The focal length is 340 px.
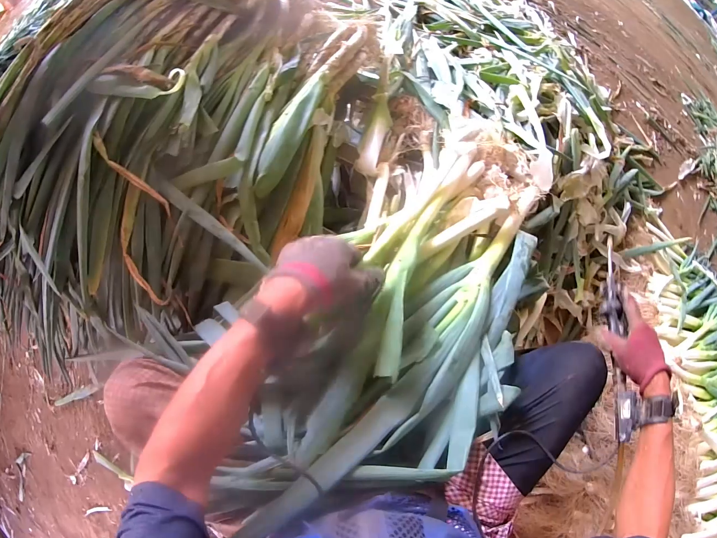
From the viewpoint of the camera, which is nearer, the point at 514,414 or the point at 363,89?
the point at 514,414

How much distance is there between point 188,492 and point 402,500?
24.8 cm

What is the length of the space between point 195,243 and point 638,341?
0.663 m

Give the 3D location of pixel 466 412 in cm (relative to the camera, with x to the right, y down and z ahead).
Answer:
(13.9, 18.3, 38.8)

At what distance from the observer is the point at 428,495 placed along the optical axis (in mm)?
346

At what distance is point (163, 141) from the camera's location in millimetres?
429

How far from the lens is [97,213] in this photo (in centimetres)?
37.8

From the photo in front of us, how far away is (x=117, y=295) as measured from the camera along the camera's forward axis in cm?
41.9

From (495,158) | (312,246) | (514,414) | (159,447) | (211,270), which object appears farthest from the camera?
(495,158)

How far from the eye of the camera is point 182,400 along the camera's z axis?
24.4 cm

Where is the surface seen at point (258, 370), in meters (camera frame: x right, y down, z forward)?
(-0.094, 0.094, 0.295)

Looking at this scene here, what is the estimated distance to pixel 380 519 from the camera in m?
0.220

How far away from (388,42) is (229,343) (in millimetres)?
982

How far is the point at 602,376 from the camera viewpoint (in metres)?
0.374

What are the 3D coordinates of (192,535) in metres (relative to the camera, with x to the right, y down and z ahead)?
(-0.133, 0.208, 0.178)

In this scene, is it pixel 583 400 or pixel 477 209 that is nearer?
pixel 583 400

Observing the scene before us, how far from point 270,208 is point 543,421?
0.518 m

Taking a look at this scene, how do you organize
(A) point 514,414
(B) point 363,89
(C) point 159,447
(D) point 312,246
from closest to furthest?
(C) point 159,447, (D) point 312,246, (A) point 514,414, (B) point 363,89

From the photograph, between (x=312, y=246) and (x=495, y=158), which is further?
(x=495, y=158)

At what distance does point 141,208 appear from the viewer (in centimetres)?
42.1

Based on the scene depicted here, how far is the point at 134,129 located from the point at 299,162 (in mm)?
290

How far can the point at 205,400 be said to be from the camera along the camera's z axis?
24.3 centimetres

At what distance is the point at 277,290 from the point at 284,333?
0.040 meters
